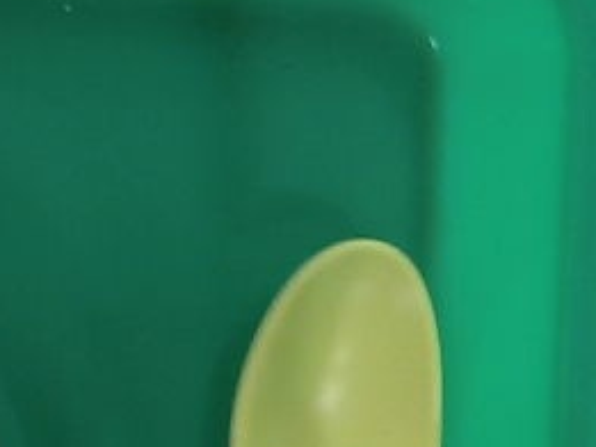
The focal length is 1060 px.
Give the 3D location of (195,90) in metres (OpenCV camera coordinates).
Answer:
(-0.017, -0.022, 0.172)

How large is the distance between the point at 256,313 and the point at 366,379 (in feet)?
0.072

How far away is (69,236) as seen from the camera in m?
0.169

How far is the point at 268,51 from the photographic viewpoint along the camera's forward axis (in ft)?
0.569

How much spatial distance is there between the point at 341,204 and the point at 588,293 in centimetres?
4.2

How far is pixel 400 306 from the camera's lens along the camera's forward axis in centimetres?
16.8

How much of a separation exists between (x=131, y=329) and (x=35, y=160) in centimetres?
3.1

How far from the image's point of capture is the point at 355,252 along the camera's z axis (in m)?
0.168

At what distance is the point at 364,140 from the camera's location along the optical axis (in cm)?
17.6

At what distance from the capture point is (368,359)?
164mm

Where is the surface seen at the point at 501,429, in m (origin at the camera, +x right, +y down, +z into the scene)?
(0.030, 0.031, 0.166)

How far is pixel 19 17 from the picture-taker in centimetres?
16.6

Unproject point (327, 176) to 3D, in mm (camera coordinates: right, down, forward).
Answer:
(5, -8, 176)

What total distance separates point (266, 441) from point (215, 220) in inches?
1.43

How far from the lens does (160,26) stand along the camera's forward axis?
0.558 ft

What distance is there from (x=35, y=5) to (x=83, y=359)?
0.189 ft

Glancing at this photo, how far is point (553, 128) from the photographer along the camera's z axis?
0.156 m
